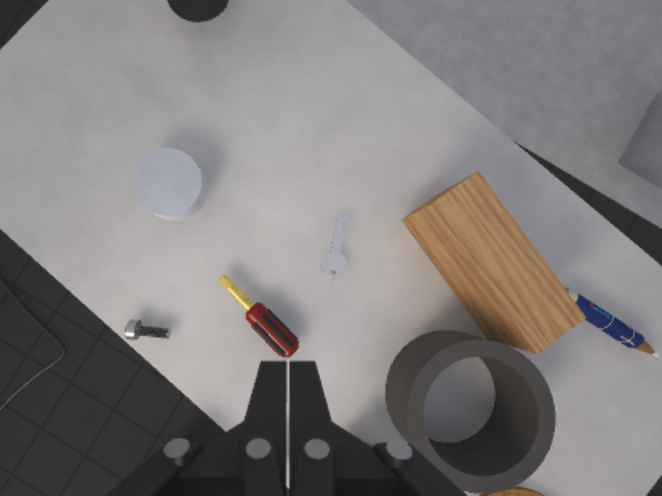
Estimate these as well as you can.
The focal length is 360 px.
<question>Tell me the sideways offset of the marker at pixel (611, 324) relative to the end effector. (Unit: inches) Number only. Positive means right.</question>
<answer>9.7</answer>
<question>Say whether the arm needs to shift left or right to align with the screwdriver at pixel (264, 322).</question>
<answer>left</answer>
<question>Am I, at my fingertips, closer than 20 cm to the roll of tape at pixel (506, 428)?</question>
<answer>No.</answer>
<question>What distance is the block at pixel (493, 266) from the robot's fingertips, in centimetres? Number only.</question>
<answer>19.0</answer>
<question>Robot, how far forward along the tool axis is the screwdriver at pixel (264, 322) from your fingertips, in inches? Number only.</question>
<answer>6.0</answer>
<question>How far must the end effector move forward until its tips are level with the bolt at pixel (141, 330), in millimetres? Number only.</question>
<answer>155</answer>
